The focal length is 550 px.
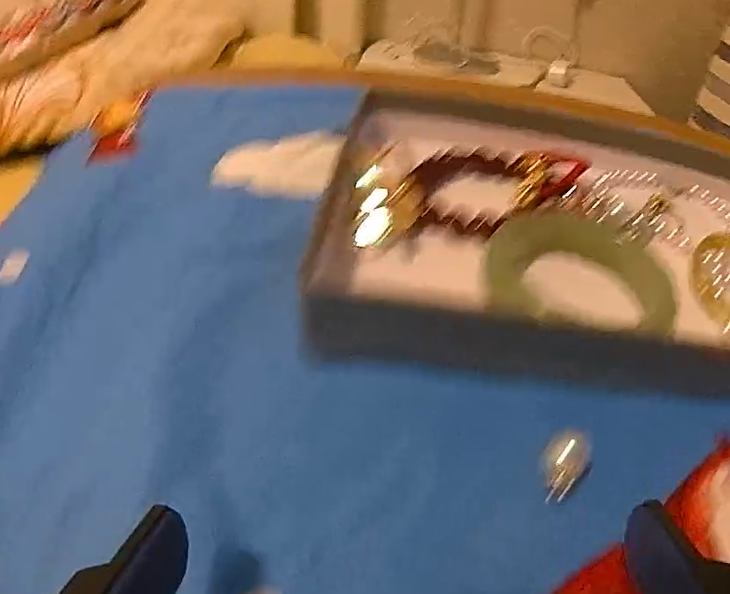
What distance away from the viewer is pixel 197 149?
28.7 centimetres

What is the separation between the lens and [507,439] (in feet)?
0.53

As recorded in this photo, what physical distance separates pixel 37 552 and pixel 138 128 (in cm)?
25.6

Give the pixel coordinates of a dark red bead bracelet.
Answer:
(480,193)

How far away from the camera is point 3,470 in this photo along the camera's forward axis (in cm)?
14.1

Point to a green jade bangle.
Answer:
(578,277)

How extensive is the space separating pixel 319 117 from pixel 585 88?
739 millimetres

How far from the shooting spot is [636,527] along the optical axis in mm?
98

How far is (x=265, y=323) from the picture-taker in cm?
19.3

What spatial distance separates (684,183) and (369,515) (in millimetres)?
276

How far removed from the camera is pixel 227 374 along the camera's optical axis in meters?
0.17

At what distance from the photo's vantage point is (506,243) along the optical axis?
0.680 feet

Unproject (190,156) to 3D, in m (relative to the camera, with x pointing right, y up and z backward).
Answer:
(-0.095, 0.078, -0.280)

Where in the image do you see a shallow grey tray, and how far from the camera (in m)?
(595, 357), 0.165 m

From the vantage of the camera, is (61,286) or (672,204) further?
(672,204)

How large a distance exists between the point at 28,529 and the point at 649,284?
0.24 meters

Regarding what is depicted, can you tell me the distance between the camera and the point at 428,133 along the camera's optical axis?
0.972 ft

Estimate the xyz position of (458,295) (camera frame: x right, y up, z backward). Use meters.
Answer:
(0.036, 0.001, -0.206)

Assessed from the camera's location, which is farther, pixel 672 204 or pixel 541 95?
pixel 541 95

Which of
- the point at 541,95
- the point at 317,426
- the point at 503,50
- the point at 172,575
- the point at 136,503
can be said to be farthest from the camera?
the point at 503,50
